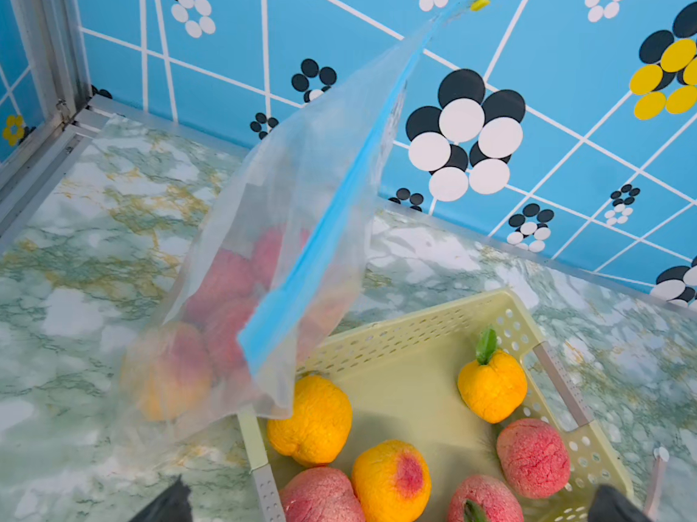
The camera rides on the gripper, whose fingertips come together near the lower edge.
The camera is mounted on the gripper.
The forward offset of the pale green basket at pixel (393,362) from the gripper's fingertips along the approach axis is 0.287 m.
Compared with the fingertips, the pale green basket sits off to the side by 0.013 m to the right.
